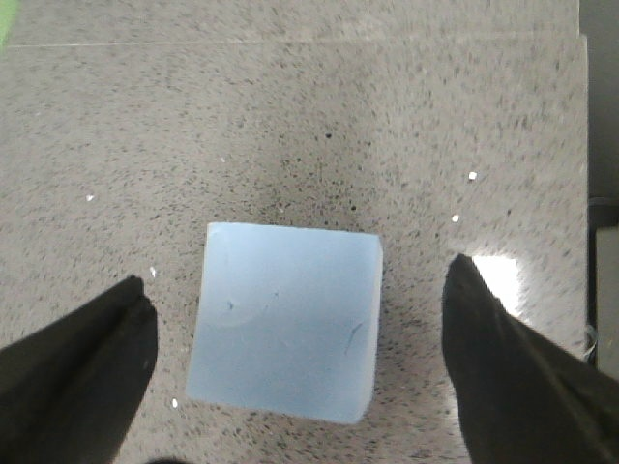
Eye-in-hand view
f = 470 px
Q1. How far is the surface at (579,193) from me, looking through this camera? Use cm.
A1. 25.3

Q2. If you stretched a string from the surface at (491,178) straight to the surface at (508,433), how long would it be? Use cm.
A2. 20.3

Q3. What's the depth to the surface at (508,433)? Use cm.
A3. 8.0

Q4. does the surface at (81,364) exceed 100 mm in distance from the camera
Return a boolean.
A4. False

